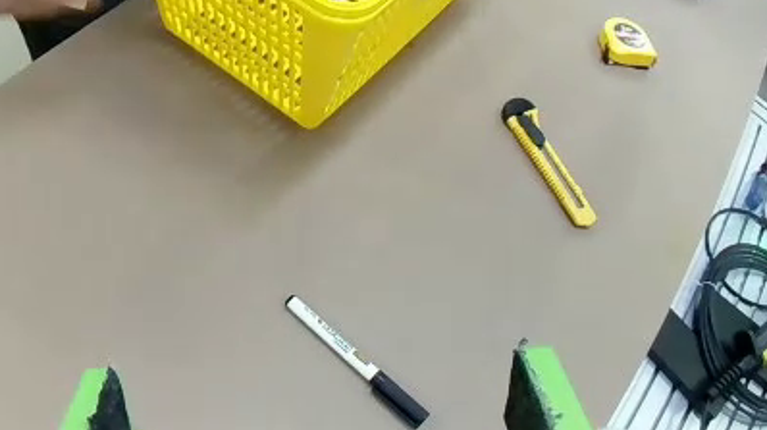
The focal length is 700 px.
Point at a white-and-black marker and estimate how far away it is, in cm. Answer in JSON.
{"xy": [388, 392], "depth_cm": 48.5}
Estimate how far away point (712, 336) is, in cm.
67.6
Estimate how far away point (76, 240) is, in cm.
53.5
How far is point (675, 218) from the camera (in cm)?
60.8
